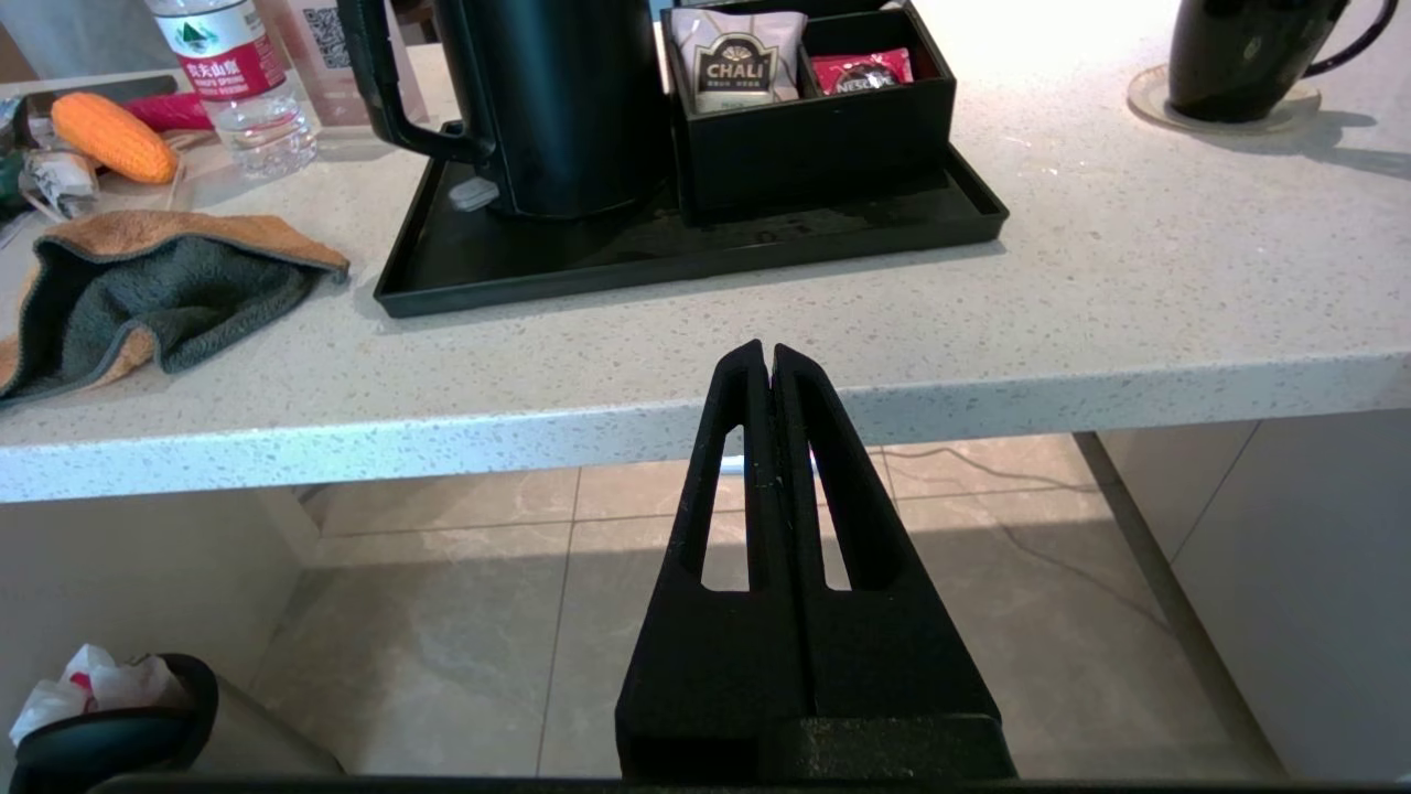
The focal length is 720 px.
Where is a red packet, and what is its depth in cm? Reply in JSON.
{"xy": [850, 73], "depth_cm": 48.1}
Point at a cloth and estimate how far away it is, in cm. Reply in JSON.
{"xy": [159, 285], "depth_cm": 41.4}
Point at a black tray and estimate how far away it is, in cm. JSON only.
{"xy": [472, 260], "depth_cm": 44.6}
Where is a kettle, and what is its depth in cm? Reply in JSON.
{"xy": [551, 58], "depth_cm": 40.9}
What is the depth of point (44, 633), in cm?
93.1
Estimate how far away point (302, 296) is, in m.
0.438
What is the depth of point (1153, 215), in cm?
42.4
